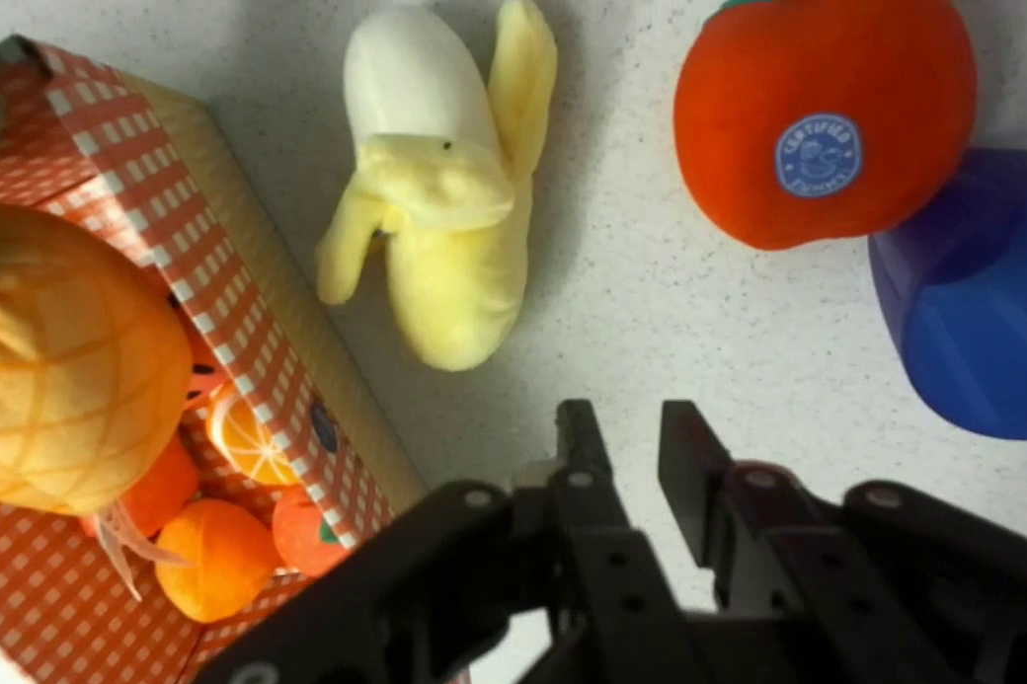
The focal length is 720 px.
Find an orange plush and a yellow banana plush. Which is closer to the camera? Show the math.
Orange plush: pixel (217, 560), depth ≈ 32.9 cm
Yellow banana plush: pixel (458, 288), depth ≈ 23.6 cm
Compare the depths: 23.6 < 32.9
Answer: yellow banana plush
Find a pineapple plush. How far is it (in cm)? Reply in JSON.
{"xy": [25, 355], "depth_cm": 18.0}
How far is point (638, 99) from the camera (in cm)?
25.2
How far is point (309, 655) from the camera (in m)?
0.087
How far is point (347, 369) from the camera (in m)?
0.305
